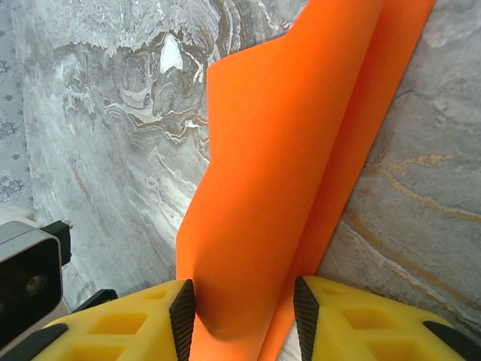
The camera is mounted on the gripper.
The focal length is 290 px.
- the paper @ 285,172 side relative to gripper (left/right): right
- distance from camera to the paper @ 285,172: 80 millimetres
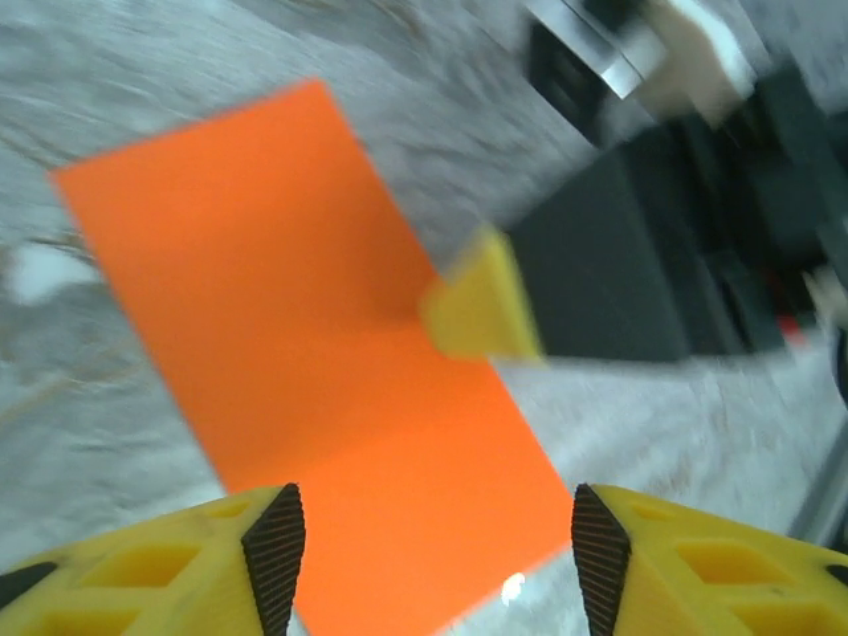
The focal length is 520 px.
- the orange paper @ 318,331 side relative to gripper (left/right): left
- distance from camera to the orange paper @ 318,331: 193 millimetres
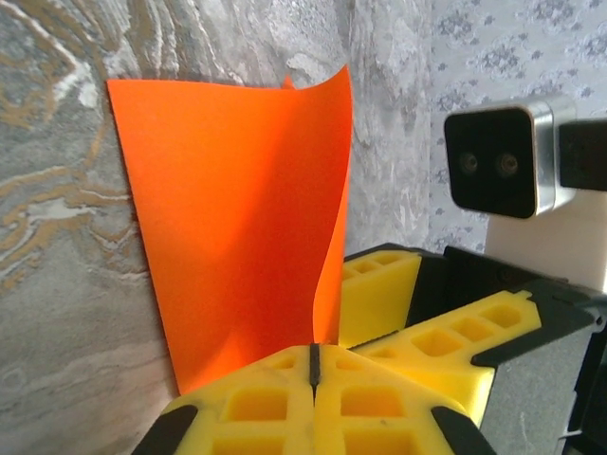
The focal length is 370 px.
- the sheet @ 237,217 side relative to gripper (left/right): left
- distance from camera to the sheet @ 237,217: 101 millimetres
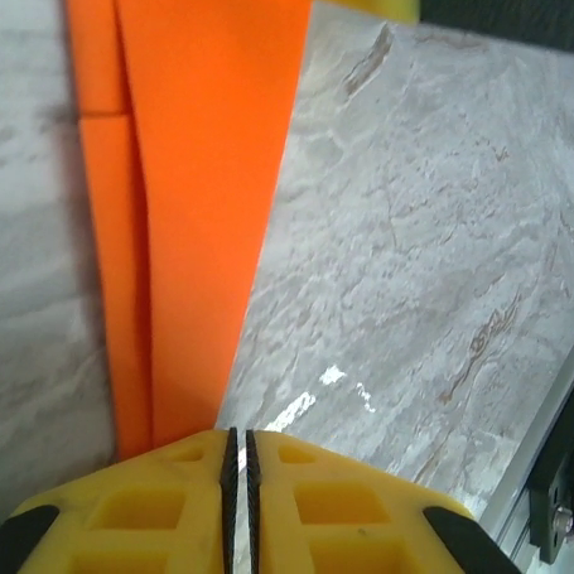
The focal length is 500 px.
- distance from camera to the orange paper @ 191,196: 81 millimetres
